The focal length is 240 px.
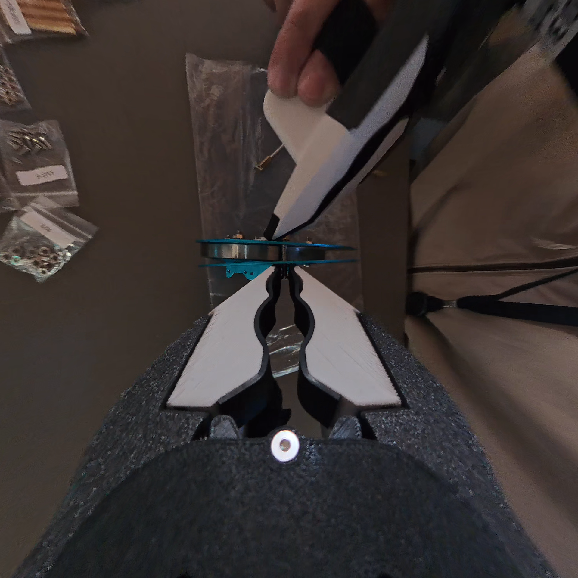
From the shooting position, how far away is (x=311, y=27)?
0.10m

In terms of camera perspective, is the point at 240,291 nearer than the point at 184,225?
Yes

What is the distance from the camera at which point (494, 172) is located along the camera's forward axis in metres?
0.24

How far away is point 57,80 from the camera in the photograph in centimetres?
18.4

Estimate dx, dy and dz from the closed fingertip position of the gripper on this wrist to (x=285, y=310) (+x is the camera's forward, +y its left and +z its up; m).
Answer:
(0.107, 0.004, -0.037)

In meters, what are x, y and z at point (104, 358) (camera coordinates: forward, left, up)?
(0.205, 0.156, -0.059)

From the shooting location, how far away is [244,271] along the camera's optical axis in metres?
0.17

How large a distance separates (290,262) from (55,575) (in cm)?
12.3

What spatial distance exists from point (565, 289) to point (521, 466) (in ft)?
0.54

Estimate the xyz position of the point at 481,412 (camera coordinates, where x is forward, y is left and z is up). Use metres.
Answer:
(0.250, -0.199, -0.128)

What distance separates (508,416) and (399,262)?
186 mm

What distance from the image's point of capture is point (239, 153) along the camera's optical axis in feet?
0.77

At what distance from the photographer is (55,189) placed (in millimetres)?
187

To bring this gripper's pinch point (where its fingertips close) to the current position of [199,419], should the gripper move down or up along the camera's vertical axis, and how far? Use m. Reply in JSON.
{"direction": "down", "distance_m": 0.047}

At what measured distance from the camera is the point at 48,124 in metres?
0.18

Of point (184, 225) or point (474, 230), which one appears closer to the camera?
point (184, 225)

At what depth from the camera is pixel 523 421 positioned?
219 mm

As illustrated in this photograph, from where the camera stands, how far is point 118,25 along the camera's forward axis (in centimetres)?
19.6

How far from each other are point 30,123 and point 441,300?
412 mm

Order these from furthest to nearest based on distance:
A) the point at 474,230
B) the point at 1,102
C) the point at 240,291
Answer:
the point at 474,230 > the point at 1,102 > the point at 240,291

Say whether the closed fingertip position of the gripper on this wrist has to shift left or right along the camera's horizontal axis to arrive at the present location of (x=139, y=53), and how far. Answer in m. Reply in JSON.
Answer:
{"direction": "left", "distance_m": 0.125}

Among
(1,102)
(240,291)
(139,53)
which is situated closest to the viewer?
(240,291)

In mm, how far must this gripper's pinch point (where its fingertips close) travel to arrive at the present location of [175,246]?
125

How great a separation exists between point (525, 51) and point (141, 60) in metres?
0.34

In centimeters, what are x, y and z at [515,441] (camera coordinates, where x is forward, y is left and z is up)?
(22.5, -21.0, -14.1)

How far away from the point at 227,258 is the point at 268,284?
4.7cm

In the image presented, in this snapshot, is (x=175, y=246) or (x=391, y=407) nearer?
(x=391, y=407)
